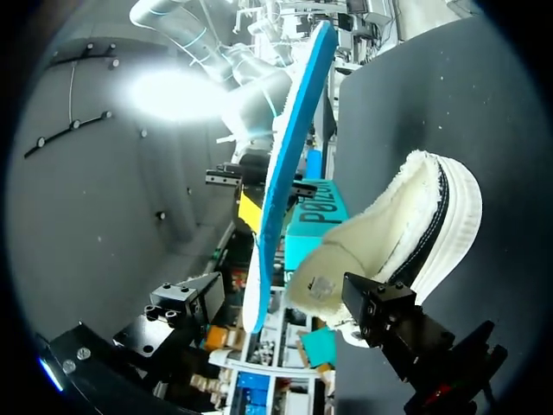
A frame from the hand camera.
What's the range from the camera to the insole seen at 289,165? approx. 0.3 feet
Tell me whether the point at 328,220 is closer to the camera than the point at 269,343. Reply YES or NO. YES
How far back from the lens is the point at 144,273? approx. 7.3 feet
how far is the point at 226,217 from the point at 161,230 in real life approx. 5.7 feet
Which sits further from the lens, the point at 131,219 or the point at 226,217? the point at 226,217
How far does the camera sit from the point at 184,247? approx. 10.5 feet
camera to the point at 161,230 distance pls approx. 8.6 feet
